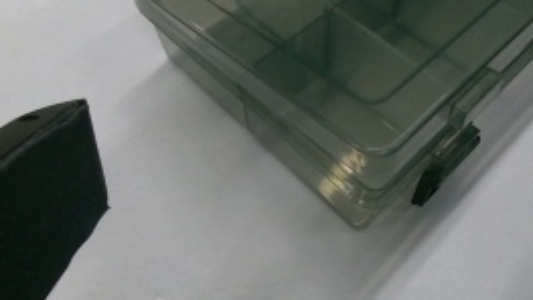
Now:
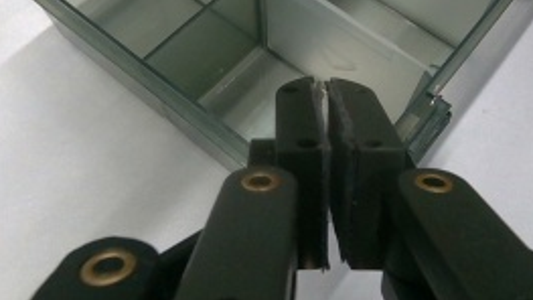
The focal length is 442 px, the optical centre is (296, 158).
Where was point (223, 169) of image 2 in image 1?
[288, 168]
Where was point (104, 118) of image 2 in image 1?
[197, 121]
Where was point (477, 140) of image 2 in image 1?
[502, 165]
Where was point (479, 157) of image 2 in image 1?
[503, 179]
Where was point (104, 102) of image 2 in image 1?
[198, 108]
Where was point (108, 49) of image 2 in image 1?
[215, 66]
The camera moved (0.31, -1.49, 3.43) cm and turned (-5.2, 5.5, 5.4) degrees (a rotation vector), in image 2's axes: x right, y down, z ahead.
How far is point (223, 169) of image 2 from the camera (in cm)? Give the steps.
Same point in image 1: (288, 168)
Lens distortion: small
Corrected for the turn = (288, 168) rotated by (5.2, -5.5, -5.4) degrees = (244, 131)
Parallax in y = 131 - 169 = -38 px
Pixels from centre = 131 - 158 = -27 px
Depth = (focal length * move down - pixels from centre * move ahead) / parallax = (442 * (-1.49) - (-27) * 3.43) / (-38) = (-658.58 - (-92.61)) / (-38) = -565.97 / (-38) = 14.9 cm
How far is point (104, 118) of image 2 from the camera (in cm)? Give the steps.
Same point in image 1: (197, 121)
Lens distortion: small
Corrected for the turn = (197, 121) rotated by (5.2, -5.5, -5.4) degrees = (145, 91)
Parallax in x = 145 - 104 = 41 px
Pixels from centre = 145 - 296 = -151 px
Depth = (focal length * move right - pixels from centre * move ahead) / parallax = (442 * 0.31 - (-151) * 3.43) / 41 = (137.02 - (-517.93)) / 41 = 654.95 / 41 = 16.0 cm
